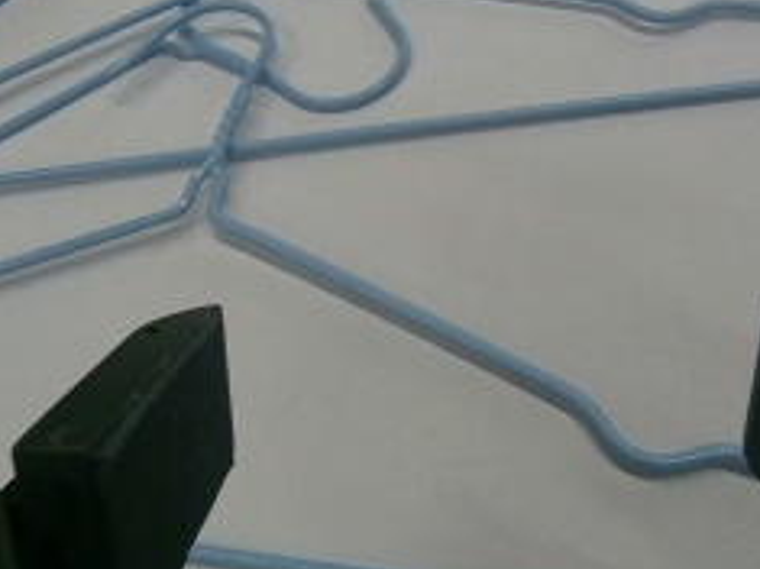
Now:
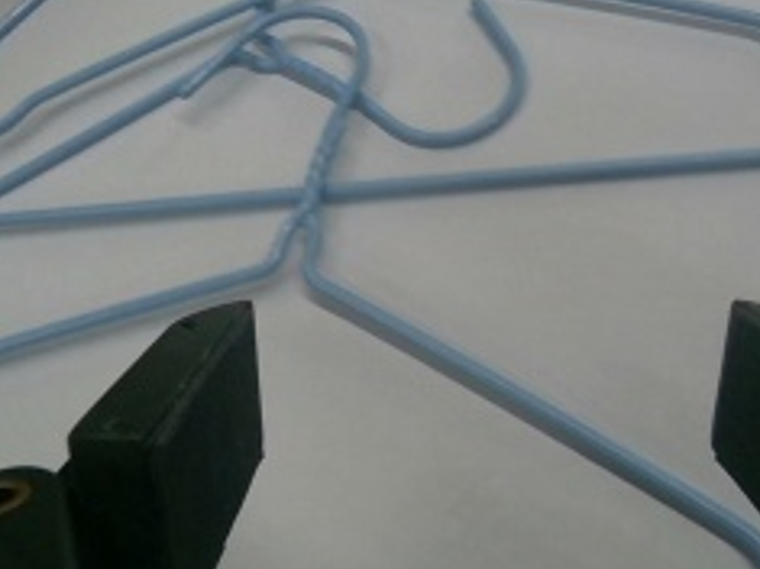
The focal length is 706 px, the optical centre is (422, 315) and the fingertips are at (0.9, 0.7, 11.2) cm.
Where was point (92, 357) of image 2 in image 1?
[23, 297]
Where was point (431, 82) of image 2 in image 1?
[330, 60]
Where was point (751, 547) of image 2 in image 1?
[582, 412]
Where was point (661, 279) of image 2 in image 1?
[518, 206]
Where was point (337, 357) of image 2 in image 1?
[236, 282]
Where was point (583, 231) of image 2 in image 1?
[454, 171]
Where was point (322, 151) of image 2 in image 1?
[228, 115]
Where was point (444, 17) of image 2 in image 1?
[344, 9]
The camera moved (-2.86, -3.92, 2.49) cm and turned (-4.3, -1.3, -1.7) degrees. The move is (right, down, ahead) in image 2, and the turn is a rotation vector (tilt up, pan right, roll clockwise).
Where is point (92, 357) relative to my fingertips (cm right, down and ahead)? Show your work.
Same point in image 1: (23, 297)
Lens distortion: small
Corrected for the turn = (23, 297) rotated by (4.3, 1.3, 1.7) degrees = (43, 233)
Shift in y = 233 - 357 = -124 px
Pixels from centre = 233 - 315 = -82 px
Depth = (focal length × move down - pixels from centre × move ahead) / shift = (706 × (-3.92) - (-82) × 2.49) / (-124) = (-2767.52 - (-204.18)) / (-124) = -2563.34 / (-124) = 20.7 cm
Right of the camera = (x - centre x) × depth / focal length = (92 - 422) × 20.7 / 706 = -9.7 cm
Down from the camera = (y - centre y) × depth / focal length = (357 - 315) × 20.7 / 706 = 1.2 cm
Offset = (right, down, depth) - fingertips = (-9.7, 1.2, 20.7) - (0.9, 0.7, 11.2) = (-10.6, 0.5, 9.5) cm
Between the fingers? no
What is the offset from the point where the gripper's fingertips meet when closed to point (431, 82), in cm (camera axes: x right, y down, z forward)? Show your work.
Same point in image 1: (330, 60)
Lens distortion: small
Corrected for the turn = (330, 60) rotated by (4.3, 1.3, 1.7) degrees = (352, -3)
Shift in y = -3 - 82 = -85 px
Pixels from centre = -3 - 315 = -318 px
Depth = (focal length × move down - pixels from centre × move ahead) / shift = (706 × (-3.92) - (-318) × 2.49) / (-85) = (-2767.52 - (-791.82)) / (-85) = -1975.7 / (-85) = 23.2 cm
Right of the camera = (x - centre x) × depth / focal length = (431 - 422) × 23.2 / 706 = 0.3 cm
Down from the camera = (y - centre y) × depth / focal length = (82 - 315) × 23.2 / 706 = -7.7 cm
Offset = (right, down, depth) - fingertips = (0.3, -7.7, 23.2) - (0.9, 0.7, 11.2) = (-0.6, -8.4, 12.0) cm
Between the fingers? no
